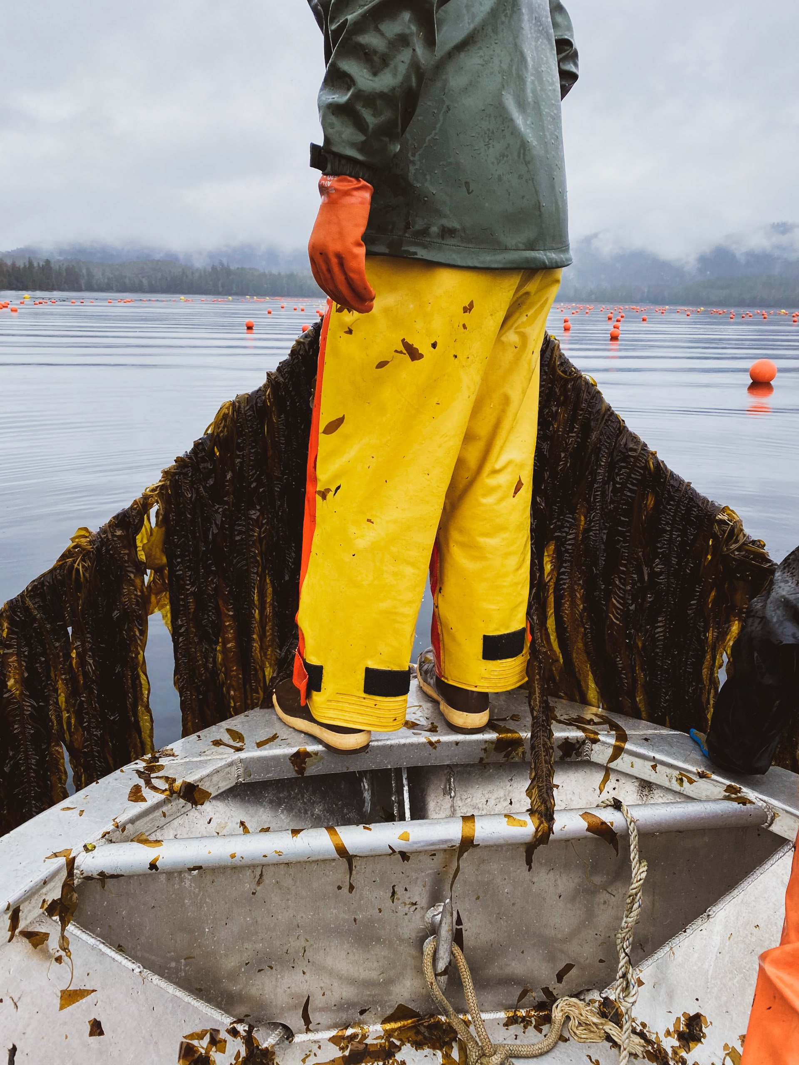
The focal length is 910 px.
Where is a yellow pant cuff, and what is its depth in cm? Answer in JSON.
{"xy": [359, 710], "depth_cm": 186.8}
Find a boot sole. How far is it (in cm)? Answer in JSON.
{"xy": [325, 733], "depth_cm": 192.9}
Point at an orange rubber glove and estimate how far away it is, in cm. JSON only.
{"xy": [342, 242], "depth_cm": 150.4}
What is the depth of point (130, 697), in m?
2.12
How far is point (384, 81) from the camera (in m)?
1.44
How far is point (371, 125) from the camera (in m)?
1.45
